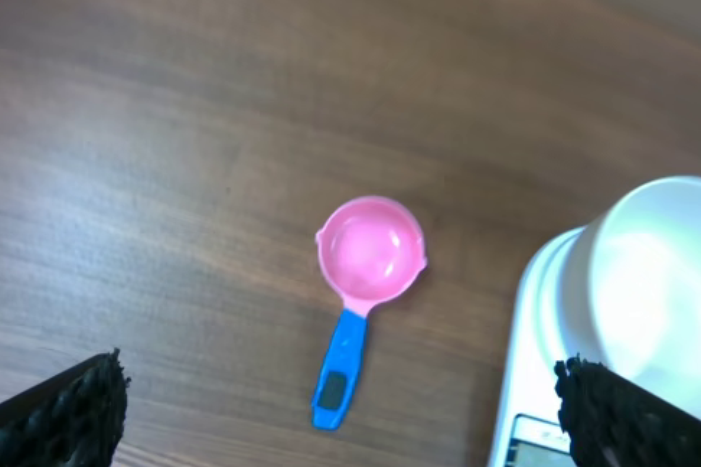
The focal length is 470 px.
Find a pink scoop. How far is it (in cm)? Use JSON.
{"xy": [369, 237], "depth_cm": 35.5}
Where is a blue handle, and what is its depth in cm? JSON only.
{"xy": [346, 345], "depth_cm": 32.3}
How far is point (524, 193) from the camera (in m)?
0.403
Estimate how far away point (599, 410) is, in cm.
8.6
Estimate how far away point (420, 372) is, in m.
0.347
